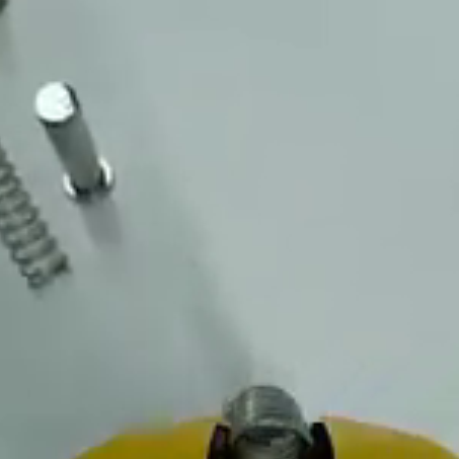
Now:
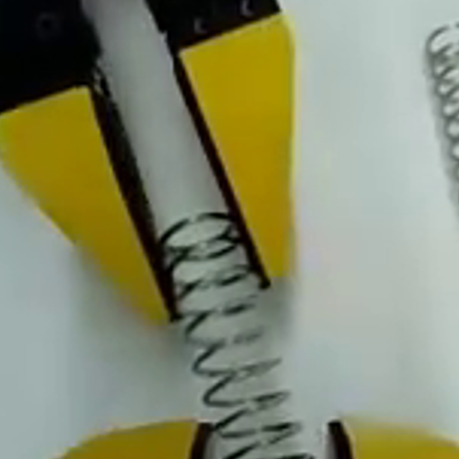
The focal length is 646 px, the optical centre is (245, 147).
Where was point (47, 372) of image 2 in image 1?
out of view
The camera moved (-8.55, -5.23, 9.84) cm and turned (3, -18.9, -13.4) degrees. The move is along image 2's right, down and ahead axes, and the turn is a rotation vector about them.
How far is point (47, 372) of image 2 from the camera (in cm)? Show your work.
Same point in image 1: out of view, so can't triangulate
Estimated depth ≈ 14.9 cm
